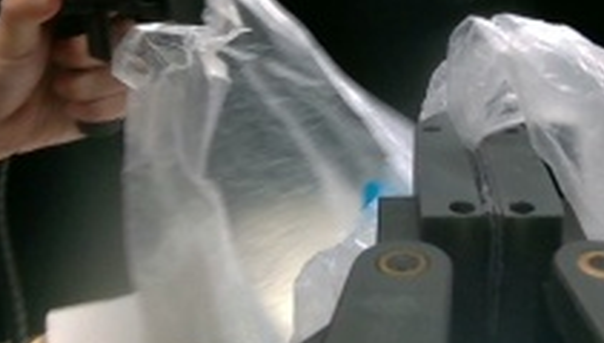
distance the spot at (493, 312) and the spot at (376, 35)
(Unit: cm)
159 cm
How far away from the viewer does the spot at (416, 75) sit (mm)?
1701 mm
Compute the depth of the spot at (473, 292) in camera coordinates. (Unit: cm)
8 cm
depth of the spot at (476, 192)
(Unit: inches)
3 in
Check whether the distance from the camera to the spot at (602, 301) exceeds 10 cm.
no
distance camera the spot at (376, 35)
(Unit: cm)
161 cm
